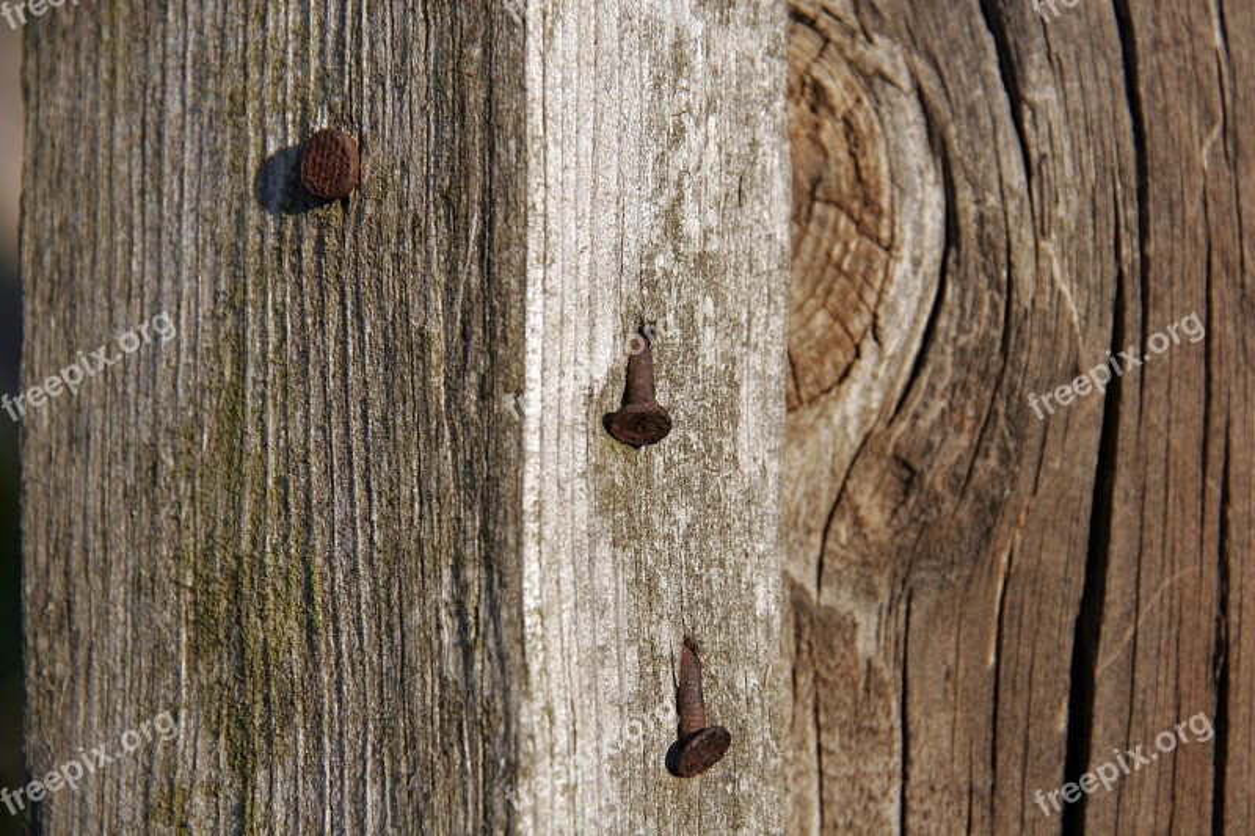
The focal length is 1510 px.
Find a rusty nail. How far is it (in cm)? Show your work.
Position in the image: (694, 720)
Opposite edges: (687, 636), (697, 775)
Span in the image = √((697 − 687)² + (775 − 636)²) = 139 px
Physical span ≈ 2.0 cm
Depth = focal length × physical span ÷ span in the image = 1510 × 2.0 ÷ 139 = 21.7 cm
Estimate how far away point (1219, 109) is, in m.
0.252
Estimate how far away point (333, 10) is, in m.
0.209
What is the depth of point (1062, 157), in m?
0.246
